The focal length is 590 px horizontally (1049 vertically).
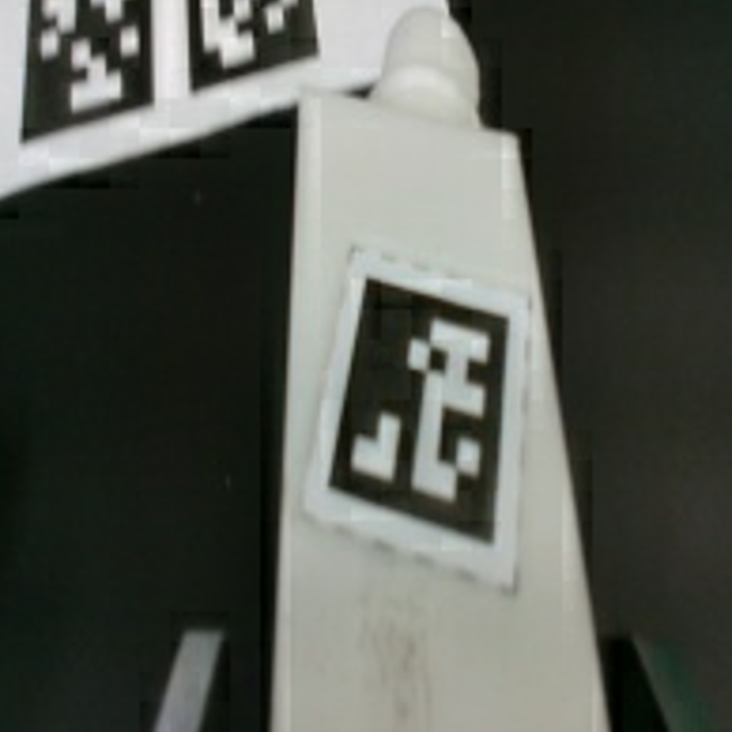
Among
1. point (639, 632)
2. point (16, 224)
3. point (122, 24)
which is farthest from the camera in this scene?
point (122, 24)

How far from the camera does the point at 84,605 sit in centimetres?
17.4

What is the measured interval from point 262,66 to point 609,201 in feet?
0.421

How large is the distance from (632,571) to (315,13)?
159 mm

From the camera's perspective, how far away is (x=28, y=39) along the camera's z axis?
0.773ft

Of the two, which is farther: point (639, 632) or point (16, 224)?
point (16, 224)

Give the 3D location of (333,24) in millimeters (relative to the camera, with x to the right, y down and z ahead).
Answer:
(-12, -74, 229)

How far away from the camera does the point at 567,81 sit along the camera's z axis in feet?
0.707

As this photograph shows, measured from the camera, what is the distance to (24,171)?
0.714 ft

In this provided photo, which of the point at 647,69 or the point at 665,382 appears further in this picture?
the point at 647,69

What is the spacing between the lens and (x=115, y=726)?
165 millimetres

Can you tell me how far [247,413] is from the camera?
187 mm

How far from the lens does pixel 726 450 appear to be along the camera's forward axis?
0.573 ft

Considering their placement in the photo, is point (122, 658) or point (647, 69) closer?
point (122, 658)

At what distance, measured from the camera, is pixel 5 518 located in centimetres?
18.2

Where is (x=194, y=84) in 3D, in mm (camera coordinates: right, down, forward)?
(-64, -59, 225)

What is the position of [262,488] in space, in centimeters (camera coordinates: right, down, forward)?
(-3.1, 2.1, 18.0)

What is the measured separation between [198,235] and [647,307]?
149 millimetres

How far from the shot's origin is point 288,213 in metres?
0.206

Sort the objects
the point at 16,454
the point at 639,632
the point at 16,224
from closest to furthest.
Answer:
the point at 639,632 < the point at 16,454 < the point at 16,224

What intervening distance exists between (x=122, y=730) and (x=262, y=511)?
49 millimetres

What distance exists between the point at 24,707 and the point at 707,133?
9.37 inches
